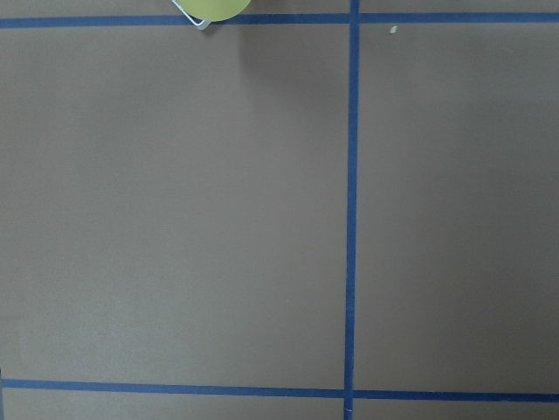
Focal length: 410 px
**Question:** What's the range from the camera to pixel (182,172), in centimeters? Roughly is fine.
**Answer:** 43cm

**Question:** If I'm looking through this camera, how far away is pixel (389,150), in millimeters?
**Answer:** 420mm

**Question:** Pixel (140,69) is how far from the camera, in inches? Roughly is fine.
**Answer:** 17in

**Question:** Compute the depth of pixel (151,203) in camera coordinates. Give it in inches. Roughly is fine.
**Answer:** 17in

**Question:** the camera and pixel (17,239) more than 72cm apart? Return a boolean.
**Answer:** false

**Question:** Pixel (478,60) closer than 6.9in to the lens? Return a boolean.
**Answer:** false

